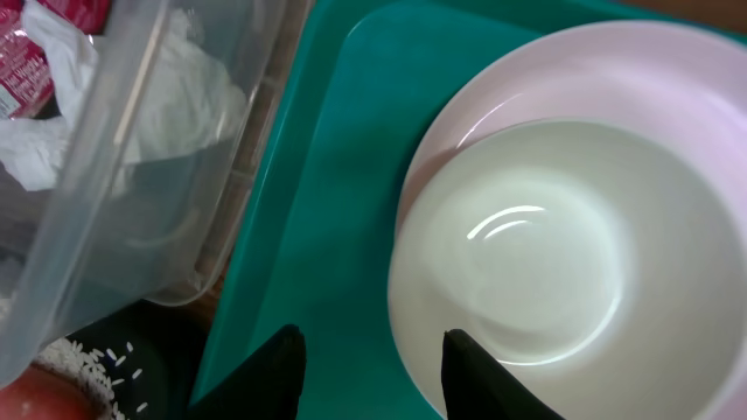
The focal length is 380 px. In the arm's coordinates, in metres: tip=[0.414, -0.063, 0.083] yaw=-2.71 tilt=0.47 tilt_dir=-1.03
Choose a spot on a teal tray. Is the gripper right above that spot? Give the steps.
Teal tray: pixel (390, 54)
Going straight down, the gripper lands at: (381, 282)
Offset right in the image: about 0.002 m
Offset up in the image: about 0.110 m
Image right, in the arm's axes = (cos(yaw), sin(yaw)) = (cos(-2.71), sin(-2.71)) = (-0.908, -0.418)
Image up, in the arm's axes = (-sin(yaw), cos(yaw)) = (0.418, -0.908)
Move = offset right * image right + offset up * image up = 0.002 * (-0.908, -0.418) + 0.110 * (0.418, -0.908) = (0.044, -0.101) m
Goal = tip + move = (0.414, -0.063) + (0.044, -0.101) = (0.458, -0.164) m
Length of the move = sqrt(0.044^2 + (-0.101)^2) = 0.110 m
Lined up (within 0.02 m)? 0.110 >= 0.02, so no
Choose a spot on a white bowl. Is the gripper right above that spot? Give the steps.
White bowl: pixel (569, 251)
Going straight down, the gripper lands at: (381, 282)
Offset right in the image: about 0.086 m
Offset up in the image: about 0.018 m
Image right, in the arm's axes = (cos(yaw), sin(yaw)) = (cos(-2.71), sin(-2.71)) = (-0.908, -0.418)
Image up, in the arm's axes = (-sin(yaw), cos(yaw)) = (0.418, -0.908)
Move = offset right * image right + offset up * image up = 0.086 * (-0.908, -0.418) + 0.018 * (0.418, -0.908) = (-0.071, -0.052) m
Goal = tip + move = (0.414, -0.063) + (-0.071, -0.052) = (0.343, -0.115) m
Length of the move = sqrt((-0.071)^2 + (-0.052)^2) = 0.088 m
Lined up (within 0.02 m)? 0.088 >= 0.02, so no
